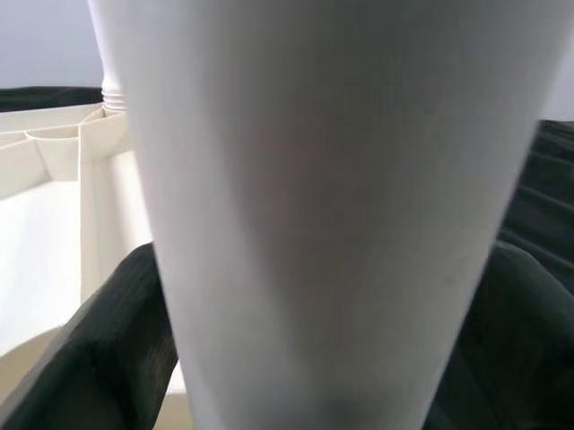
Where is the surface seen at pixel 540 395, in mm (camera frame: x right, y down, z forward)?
(43, 31, 60)

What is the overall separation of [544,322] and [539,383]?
0.010 meters

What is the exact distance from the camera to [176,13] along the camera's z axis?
47 mm

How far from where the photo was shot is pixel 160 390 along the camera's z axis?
6.8 cm

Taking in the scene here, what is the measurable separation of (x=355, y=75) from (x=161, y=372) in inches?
2.42

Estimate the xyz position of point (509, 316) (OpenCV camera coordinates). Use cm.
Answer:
(4.1, 1.9, 6.6)

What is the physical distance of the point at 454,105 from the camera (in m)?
0.052

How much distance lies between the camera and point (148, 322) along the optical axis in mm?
64

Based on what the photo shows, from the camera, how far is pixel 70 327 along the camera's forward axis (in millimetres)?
60

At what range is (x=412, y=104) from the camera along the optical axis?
4.7 cm

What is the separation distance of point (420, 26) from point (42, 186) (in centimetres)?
31.6

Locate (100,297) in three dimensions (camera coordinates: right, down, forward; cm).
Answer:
(-3.3, 1.5, 6.4)

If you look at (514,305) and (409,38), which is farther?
(514,305)

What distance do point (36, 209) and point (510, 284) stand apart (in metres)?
0.288

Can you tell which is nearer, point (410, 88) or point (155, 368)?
point (410, 88)

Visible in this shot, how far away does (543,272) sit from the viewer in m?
0.069

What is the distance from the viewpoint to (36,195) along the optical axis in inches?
10.47

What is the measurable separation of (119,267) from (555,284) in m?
0.083

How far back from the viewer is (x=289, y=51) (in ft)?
0.141

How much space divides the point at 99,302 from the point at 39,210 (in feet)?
0.780
